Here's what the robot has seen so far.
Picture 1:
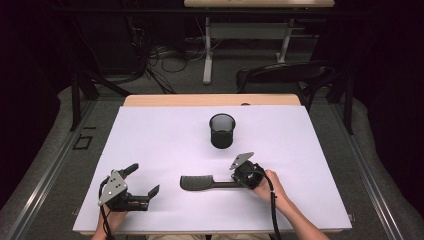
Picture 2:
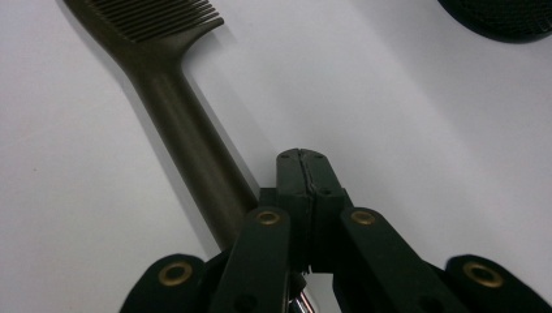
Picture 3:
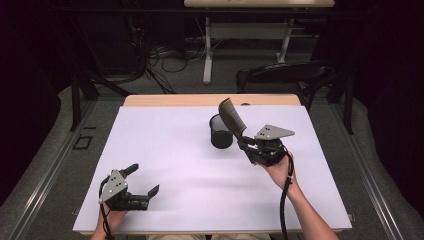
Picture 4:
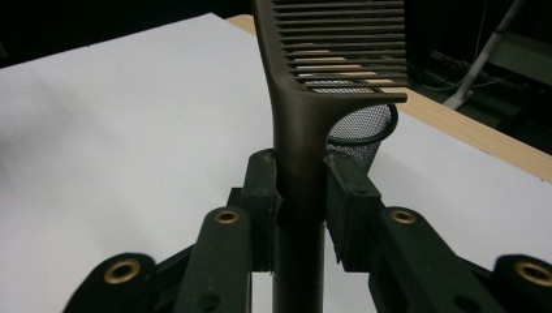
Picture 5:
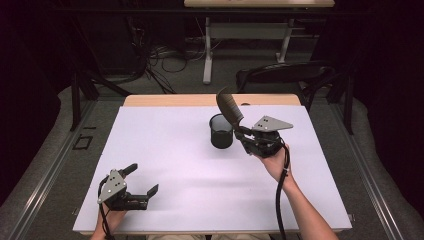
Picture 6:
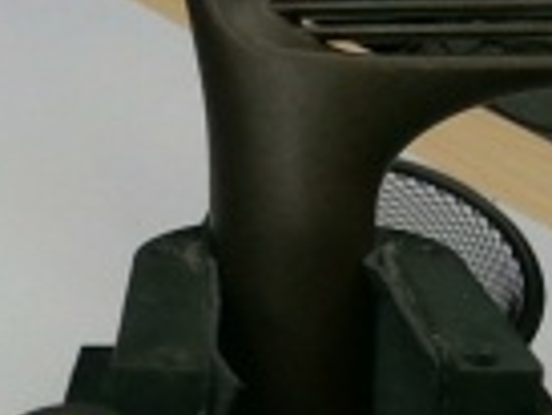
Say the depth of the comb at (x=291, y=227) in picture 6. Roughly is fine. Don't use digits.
nine centimetres
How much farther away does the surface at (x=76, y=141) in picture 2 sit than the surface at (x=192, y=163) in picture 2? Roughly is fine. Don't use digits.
two centimetres
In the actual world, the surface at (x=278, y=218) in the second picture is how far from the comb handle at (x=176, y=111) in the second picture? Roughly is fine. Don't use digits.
six centimetres
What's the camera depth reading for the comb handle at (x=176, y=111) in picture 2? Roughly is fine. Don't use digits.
ten centimetres
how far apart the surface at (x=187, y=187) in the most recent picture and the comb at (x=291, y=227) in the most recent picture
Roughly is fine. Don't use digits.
thirty-two centimetres
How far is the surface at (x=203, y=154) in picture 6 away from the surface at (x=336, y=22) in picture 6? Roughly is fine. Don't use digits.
thirty-three centimetres
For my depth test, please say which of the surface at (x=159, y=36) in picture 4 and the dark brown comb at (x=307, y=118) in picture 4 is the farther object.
the surface at (x=159, y=36) in picture 4
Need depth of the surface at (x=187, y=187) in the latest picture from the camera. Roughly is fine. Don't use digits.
forty centimetres
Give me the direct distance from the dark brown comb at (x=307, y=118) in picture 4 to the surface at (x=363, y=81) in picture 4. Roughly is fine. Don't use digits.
two centimetres
